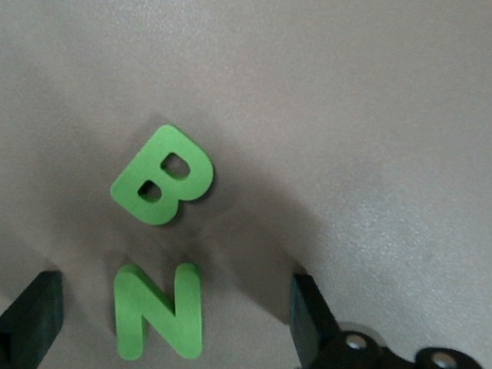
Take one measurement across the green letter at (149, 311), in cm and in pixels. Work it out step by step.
Physical size ≈ 2.9 cm
Endpoints: (116, 312), (200, 310)
Apparent size = √((200 − 116)² + (312 − 310)²) = 84 px
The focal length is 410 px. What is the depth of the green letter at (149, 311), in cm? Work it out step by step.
Distance from the camera = focal length × physical size ÷ apparent size = 410 × 2.9 ÷ 84 = 14.2 cm
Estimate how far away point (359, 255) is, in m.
0.14
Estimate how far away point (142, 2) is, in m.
0.13
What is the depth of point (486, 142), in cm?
13.9
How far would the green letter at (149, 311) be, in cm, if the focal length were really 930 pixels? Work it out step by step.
Distance from the camera = focal length × physical size ÷ apparent size = 930 × 2.9 ÷ 84 = 32.1 cm
